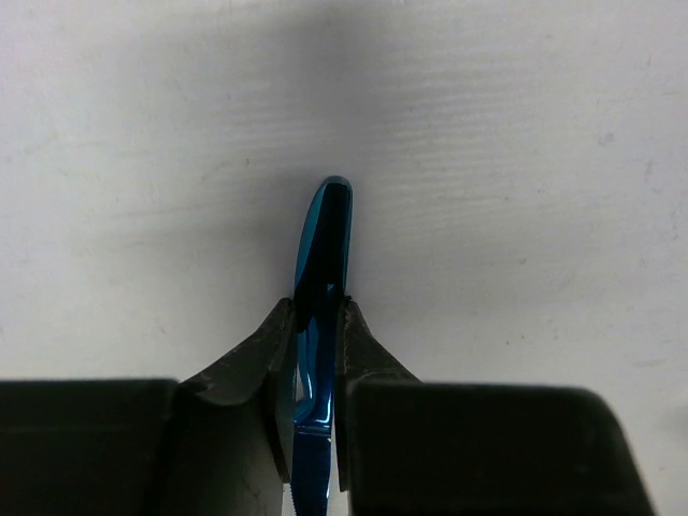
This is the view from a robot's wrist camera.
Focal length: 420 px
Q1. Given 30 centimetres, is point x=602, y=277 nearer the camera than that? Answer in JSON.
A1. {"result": true}

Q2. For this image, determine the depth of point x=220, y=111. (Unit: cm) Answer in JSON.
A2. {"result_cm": 11.4}

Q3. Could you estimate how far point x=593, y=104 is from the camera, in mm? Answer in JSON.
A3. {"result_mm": 115}

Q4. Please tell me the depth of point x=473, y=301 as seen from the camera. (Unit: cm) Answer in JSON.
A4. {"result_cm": 14.9}

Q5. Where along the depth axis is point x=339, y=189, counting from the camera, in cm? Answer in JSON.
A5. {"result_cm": 12.4}

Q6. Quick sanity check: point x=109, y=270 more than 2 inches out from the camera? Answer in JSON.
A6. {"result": true}

